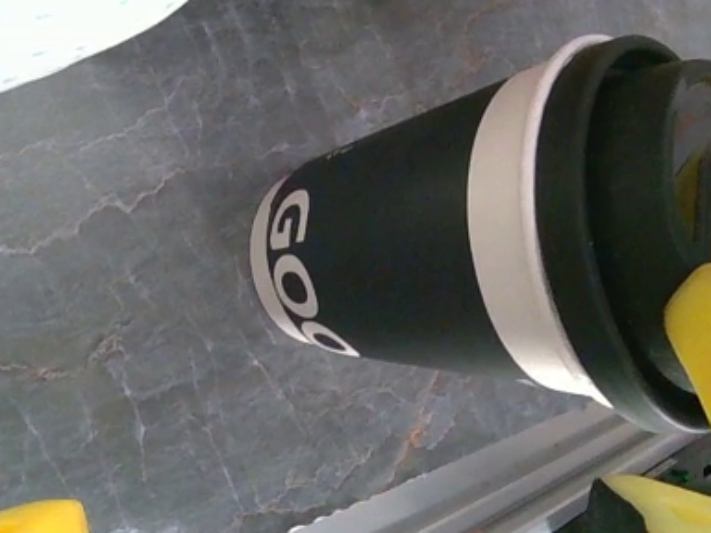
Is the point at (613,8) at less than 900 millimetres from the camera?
yes
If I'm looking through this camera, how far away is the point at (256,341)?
228 millimetres
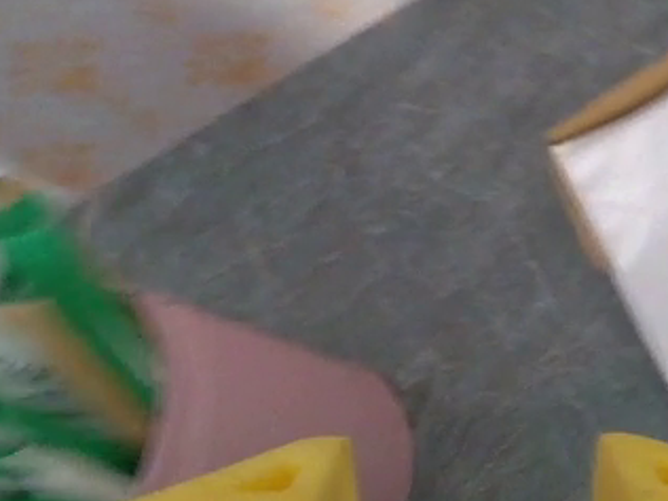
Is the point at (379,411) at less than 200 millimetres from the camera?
no
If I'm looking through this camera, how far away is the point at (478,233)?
412 millimetres
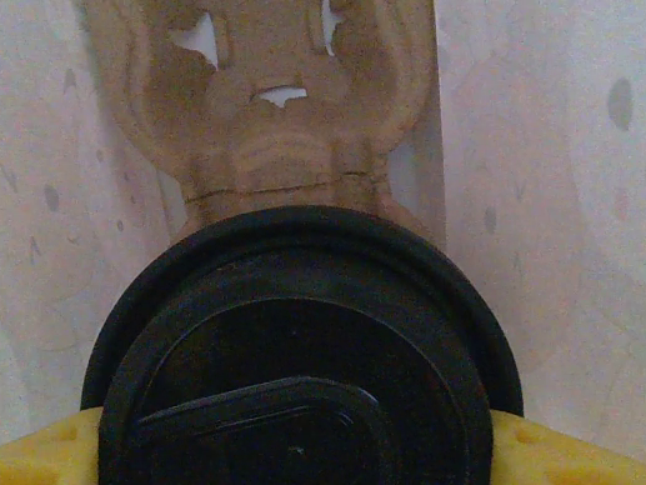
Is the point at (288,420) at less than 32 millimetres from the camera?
no
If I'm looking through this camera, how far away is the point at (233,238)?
91 millimetres
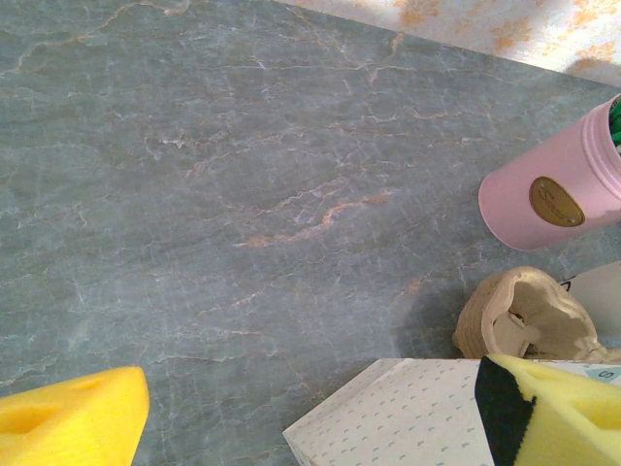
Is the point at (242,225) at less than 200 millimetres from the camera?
no
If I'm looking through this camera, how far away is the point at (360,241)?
391 millimetres
